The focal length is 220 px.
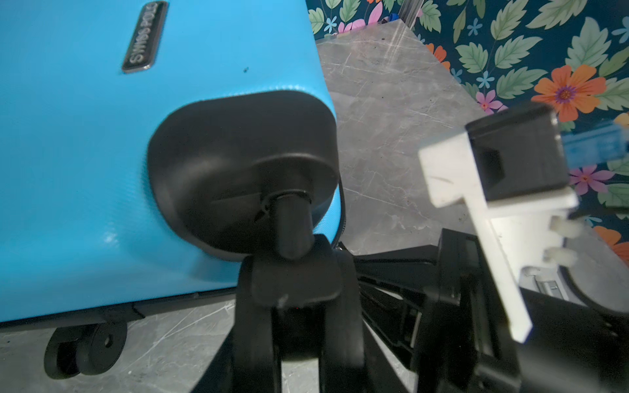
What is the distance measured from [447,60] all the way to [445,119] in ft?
0.500

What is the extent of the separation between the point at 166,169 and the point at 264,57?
62 millimetres

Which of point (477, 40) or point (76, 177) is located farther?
point (477, 40)

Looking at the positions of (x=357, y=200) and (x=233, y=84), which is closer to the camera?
(x=233, y=84)

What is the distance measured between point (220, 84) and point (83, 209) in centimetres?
7.2

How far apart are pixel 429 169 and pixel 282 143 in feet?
0.228

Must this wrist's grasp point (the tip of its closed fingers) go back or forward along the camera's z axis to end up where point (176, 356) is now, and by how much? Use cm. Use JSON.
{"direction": "forward", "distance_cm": 17.5}

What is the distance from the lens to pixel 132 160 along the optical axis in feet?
0.287

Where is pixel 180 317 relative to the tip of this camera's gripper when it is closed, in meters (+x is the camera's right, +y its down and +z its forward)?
(-0.159, 0.094, 0.190)

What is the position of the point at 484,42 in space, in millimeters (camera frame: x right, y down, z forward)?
(350, -282, 426)

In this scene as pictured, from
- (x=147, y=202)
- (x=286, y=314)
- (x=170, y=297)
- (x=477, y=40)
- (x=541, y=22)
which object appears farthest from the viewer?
(x=477, y=40)

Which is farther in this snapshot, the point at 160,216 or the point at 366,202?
the point at 366,202

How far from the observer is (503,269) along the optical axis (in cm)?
9.0

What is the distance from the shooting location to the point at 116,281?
103 mm

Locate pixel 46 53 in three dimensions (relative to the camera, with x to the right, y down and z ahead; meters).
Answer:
(-0.130, -0.068, 0.111)

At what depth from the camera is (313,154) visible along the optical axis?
0.255 feet

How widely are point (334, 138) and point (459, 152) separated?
5.4 cm

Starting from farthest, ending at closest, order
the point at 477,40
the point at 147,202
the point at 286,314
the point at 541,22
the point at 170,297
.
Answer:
the point at 477,40 > the point at 541,22 > the point at 170,297 > the point at 147,202 > the point at 286,314

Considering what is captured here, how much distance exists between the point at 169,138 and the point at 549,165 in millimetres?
141

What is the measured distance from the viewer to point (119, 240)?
0.089 m

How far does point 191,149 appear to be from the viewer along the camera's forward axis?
0.258 ft

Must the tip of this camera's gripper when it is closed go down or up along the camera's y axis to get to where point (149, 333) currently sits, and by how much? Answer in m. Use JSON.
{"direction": "down", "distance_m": 0.109}

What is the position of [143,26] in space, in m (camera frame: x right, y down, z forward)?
(-0.082, -0.082, 0.112)

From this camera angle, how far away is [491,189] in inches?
3.57

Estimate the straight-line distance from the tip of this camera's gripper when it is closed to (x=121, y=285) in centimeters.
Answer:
9.0

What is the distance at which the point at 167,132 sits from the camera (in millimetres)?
82

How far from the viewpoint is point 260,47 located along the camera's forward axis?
0.333 feet
